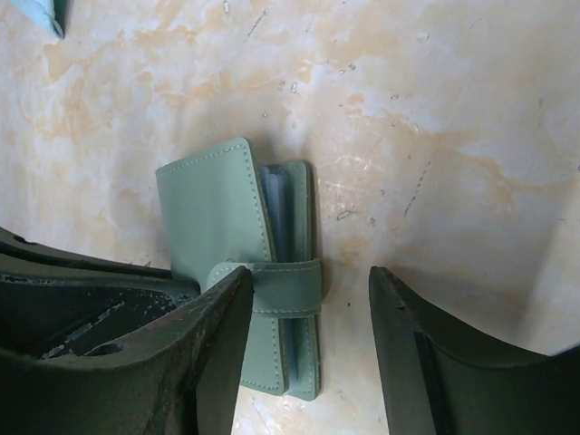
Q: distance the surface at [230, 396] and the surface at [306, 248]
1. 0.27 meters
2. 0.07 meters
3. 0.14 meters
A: 2
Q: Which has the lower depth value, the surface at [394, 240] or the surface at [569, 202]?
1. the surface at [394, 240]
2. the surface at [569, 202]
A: 2
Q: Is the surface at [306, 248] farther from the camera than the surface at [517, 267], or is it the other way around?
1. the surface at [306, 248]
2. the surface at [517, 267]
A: 1
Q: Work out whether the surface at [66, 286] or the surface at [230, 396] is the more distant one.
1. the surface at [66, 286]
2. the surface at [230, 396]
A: 1
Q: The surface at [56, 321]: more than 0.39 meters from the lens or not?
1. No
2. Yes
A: 1
